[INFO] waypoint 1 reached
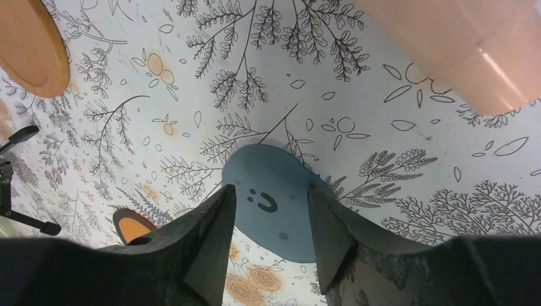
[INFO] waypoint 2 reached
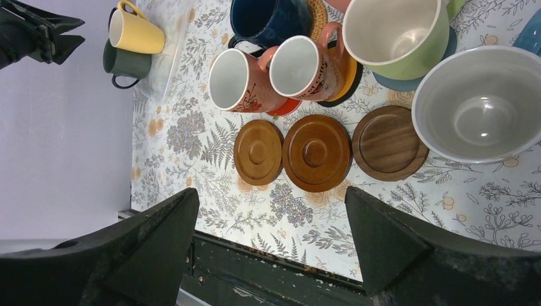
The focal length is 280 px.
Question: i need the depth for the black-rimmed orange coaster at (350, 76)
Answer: around 36.1cm

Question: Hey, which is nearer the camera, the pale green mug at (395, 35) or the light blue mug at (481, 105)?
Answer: the light blue mug

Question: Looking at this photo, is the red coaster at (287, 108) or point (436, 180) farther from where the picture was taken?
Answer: the red coaster at (287, 108)

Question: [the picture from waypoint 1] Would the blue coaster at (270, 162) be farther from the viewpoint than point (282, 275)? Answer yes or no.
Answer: no

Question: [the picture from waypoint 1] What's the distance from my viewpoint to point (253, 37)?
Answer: around 12.6cm

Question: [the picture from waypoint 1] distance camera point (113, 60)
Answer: around 17.1cm

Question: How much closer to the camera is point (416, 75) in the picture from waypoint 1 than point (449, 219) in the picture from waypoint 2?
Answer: 18.6cm

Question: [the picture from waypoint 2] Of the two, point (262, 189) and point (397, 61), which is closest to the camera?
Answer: point (397, 61)

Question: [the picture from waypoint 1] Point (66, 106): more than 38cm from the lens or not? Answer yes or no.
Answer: no

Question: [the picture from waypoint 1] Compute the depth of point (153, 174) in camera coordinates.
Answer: around 21.7cm

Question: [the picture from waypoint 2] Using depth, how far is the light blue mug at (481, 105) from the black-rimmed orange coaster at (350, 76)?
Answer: around 14.9cm

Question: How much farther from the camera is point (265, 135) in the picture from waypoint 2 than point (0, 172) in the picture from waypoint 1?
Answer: 13.6cm

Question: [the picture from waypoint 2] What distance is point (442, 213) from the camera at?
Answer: around 29.5cm

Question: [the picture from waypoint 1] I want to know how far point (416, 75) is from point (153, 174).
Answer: around 19.2cm

